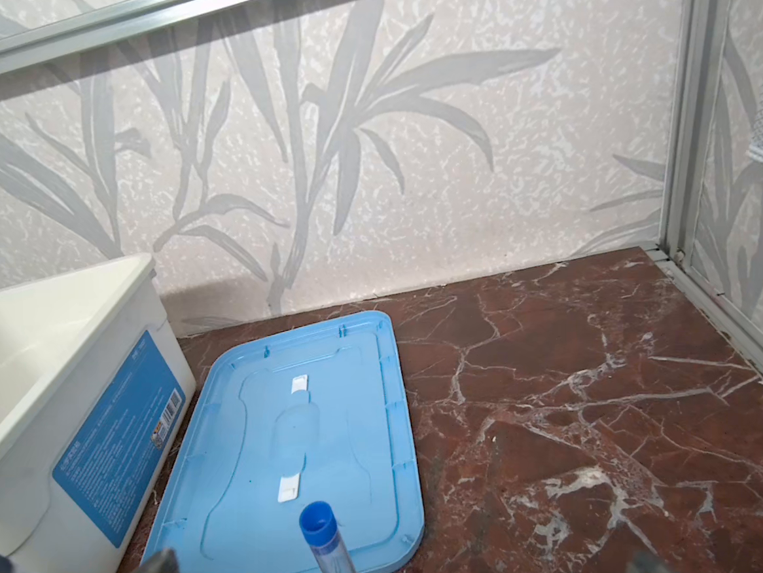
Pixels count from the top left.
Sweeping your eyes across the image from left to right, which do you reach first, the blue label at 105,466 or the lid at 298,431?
the blue label
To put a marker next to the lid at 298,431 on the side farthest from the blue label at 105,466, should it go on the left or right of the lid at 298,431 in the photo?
right
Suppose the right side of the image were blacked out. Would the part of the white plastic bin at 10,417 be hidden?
no
